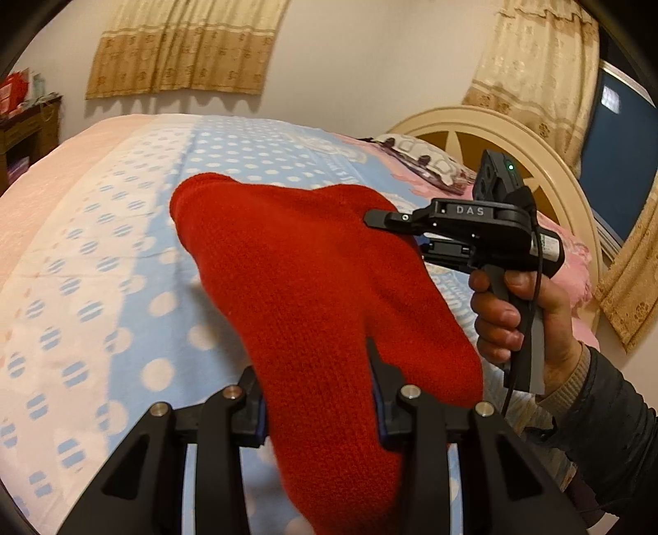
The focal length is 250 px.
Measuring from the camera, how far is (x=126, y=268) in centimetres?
22.1

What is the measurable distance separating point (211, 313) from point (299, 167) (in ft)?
1.588

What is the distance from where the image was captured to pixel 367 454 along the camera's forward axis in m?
0.066

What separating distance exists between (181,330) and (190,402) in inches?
2.71

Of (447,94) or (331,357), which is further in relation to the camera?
(447,94)

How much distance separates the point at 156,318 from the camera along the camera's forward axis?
0.196 m

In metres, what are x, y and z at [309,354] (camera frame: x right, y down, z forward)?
(-0.004, 0.025, 0.083)

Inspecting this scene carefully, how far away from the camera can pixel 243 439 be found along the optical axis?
0.064 m

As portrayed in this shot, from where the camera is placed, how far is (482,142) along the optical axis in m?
0.997

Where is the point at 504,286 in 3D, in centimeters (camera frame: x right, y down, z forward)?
(14.8, 0.4, 16.5)

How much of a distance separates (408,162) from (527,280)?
3.818 feet

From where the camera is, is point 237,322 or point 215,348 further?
point 215,348

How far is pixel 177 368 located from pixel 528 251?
0.287 m

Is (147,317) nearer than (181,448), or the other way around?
(181,448)

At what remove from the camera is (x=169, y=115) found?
0.823 metres

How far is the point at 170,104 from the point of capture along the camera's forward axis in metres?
1.334

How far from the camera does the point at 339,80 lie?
1673mm

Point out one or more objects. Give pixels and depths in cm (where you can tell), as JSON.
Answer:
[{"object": "blue dotted bedspread", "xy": [103, 288]}, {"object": "red knit garment", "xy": [313, 296], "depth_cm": 9.7}]
